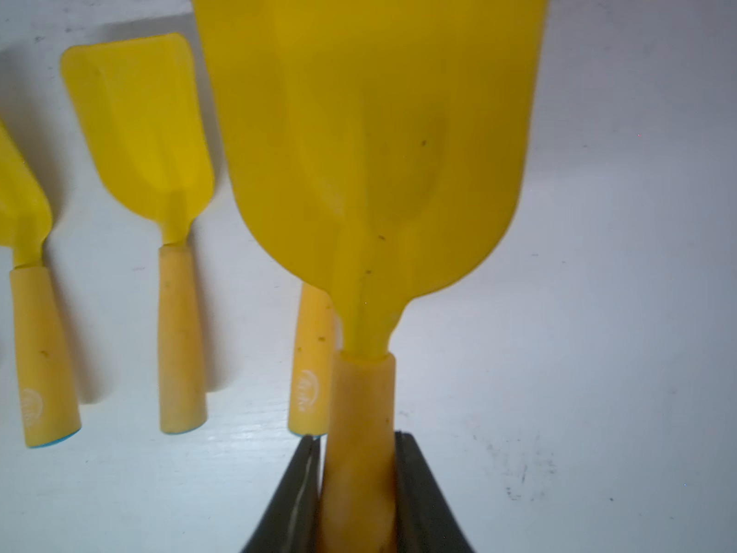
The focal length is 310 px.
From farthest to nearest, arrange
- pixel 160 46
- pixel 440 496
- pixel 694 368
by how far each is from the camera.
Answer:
pixel 694 368
pixel 160 46
pixel 440 496

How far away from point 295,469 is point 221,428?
16.2cm

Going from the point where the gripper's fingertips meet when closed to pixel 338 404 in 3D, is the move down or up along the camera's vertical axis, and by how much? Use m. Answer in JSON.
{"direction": "up", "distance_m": 0.022}

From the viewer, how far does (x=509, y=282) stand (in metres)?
0.193

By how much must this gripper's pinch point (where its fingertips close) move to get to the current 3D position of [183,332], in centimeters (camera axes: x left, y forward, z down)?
(10.1, 7.6, -2.1)

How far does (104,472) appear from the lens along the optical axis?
0.693 feet

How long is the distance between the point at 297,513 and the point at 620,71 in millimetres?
239

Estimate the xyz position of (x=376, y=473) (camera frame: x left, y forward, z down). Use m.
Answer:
(-0.002, 0.073, 0.043)

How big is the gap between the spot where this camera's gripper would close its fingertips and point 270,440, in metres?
0.140

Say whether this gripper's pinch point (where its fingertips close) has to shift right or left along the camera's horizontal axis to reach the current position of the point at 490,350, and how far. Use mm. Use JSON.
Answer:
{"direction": "right", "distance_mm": 82}

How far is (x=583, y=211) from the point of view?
0.187m

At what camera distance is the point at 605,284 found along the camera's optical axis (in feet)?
0.637

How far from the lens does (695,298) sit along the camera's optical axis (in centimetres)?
19.6

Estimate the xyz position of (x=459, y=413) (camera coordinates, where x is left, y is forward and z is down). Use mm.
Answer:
(-58, 207, 83)

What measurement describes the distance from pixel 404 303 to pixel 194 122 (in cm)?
15.9

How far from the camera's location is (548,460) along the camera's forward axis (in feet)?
0.698

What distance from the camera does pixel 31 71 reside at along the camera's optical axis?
0.550 ft

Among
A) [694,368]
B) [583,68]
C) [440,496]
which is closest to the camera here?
[440,496]

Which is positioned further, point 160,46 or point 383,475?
point 160,46

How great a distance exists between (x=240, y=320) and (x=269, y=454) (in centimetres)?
9.0

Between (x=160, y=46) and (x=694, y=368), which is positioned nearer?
(x=160, y=46)

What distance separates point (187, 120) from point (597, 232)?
23.9 cm

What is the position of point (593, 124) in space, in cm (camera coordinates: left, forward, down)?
(-12.3, 18.0, -7.8)

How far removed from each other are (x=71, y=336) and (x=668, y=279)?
0.375 m

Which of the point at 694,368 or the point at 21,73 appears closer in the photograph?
the point at 21,73

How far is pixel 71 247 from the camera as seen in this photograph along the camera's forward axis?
18.4 cm

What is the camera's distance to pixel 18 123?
172mm
